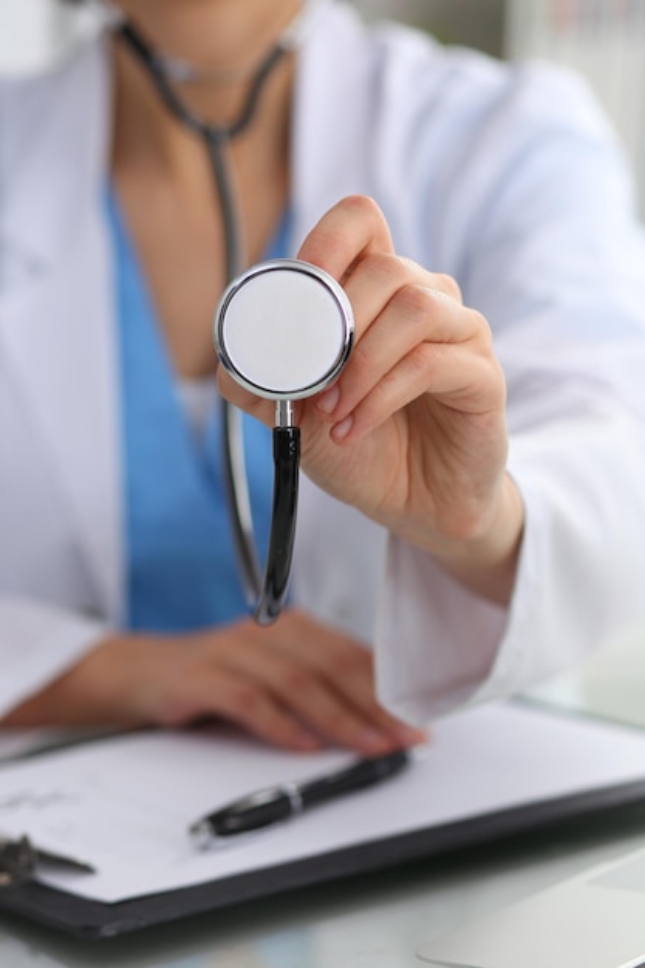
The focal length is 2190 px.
Measured from the camera, the blue scrub top is 1.54m away.
The range from the camera to the surface at <444, 207> is 1.50m.
The black pen sits 1.06m from the camera.
Measured in 3D, the distance from the blue scrub top at <175, 473> to the black pen at <294, 798> is 0.51m.
The surface at <337, 105> has a depth from the camera of 1.58m.
In camera coordinates, the surface at <387, 175> has a depth of 1.52m.
The distance from the camera to the surface at <14, 558> is 1.58m.
